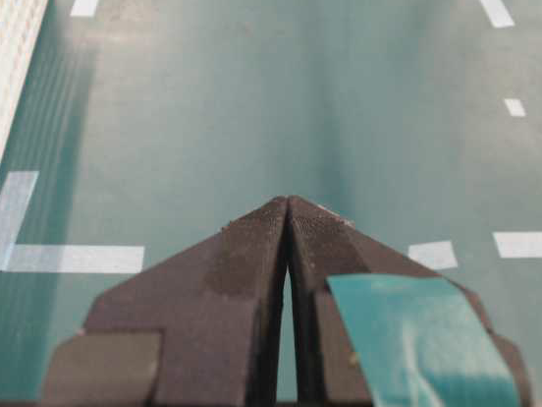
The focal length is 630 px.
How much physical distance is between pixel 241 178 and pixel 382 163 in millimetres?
88

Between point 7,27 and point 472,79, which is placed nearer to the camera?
point 7,27

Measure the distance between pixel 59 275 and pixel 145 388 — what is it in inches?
10.51

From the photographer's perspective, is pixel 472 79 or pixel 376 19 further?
pixel 376 19

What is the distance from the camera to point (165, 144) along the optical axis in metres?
0.387

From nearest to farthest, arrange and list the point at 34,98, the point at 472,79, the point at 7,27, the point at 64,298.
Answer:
the point at 64,298 → the point at 7,27 → the point at 34,98 → the point at 472,79

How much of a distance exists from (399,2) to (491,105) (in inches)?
5.40

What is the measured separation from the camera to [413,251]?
0.342 m

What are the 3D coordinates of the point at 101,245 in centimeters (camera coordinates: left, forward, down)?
(9.1, 33.4, 2.2)

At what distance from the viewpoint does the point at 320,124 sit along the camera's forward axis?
407 mm

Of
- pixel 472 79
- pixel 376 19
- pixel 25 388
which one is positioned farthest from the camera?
pixel 376 19

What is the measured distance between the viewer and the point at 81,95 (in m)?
0.414

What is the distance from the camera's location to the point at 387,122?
16.21 inches

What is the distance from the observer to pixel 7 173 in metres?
0.364

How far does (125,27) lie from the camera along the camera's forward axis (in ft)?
1.541

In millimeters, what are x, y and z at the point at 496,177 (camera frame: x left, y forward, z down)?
(-138, 383, -16)

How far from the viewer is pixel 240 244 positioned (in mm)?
111

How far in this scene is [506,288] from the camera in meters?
0.328

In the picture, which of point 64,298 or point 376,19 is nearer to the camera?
point 64,298

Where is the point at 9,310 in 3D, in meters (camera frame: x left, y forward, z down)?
(0.128, 0.305, 0.052)

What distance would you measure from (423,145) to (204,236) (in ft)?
0.509

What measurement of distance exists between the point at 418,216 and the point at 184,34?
0.749 ft

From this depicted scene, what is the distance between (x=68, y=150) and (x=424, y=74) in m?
0.252
